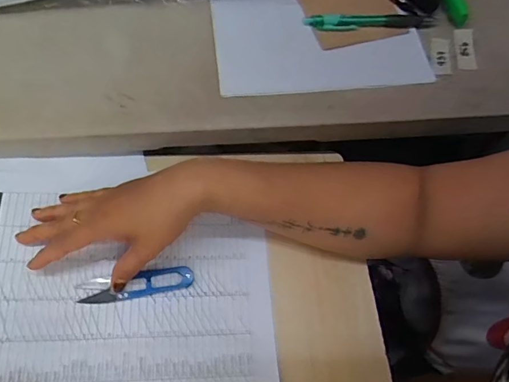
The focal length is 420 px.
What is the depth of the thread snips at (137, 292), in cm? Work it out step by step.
Edge pixels: (77, 300), (194, 279)
True size across the view ~ 10.8 cm
Size in pixels = sqrt((194 - 77)**2 + (300 - 279)**2) = 119 px
Distance from the camera = focal length * true size / size in pixels = 420 * 10.8 / 119 = 38.1 cm
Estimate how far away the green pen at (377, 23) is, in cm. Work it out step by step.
Edge pixels: (304, 23), (434, 23)
True size across the view ~ 14.0 cm
Size in pixels = 434 - 304 = 130 px
Distance from the camera = focal length * true size / size in pixels = 420 * 14.0 / 130 = 45.2 cm
